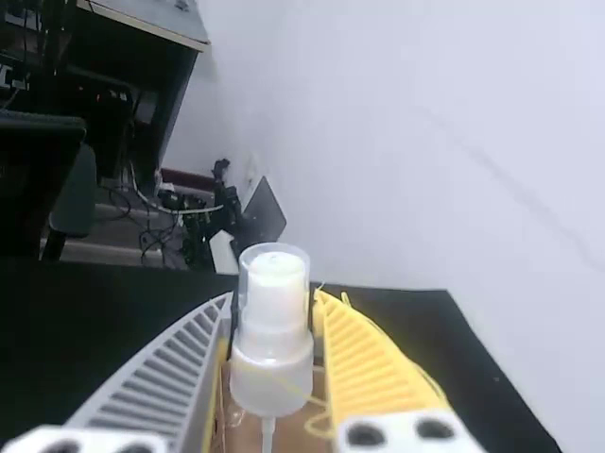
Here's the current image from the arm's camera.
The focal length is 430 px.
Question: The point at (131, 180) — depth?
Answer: approx. 169.3 cm

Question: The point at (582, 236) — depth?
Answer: approx. 57.2 cm

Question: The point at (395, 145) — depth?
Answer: approx. 83.8 cm

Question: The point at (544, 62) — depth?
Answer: approx. 61.0 cm

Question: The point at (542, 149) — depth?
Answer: approx. 61.3 cm

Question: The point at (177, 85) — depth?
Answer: approx. 149.1 cm

